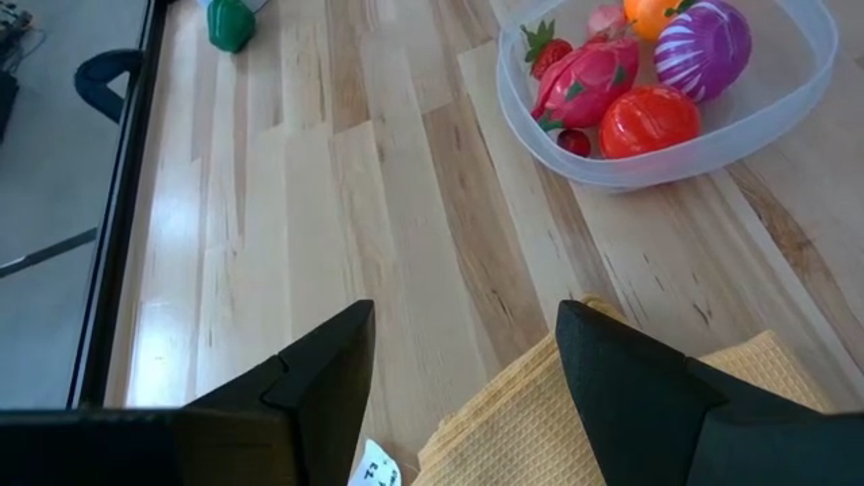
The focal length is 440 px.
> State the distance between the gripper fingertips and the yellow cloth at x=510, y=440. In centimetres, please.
13.2 centimetres.
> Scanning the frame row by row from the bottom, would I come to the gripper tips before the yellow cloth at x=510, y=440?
No.
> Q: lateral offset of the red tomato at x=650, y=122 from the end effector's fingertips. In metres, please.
0.115 metres to the right.
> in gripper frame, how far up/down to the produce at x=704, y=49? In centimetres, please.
7.8 centimetres up.
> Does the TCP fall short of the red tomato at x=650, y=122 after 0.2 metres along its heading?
No.
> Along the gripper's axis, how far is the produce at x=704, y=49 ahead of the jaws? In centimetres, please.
17.6 centimetres.
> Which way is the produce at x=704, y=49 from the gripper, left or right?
Right.
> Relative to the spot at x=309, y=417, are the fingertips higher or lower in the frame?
Higher.
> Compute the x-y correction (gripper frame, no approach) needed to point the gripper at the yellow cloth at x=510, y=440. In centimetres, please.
2.7 centimetres to the right / 10.7 centimetres down.
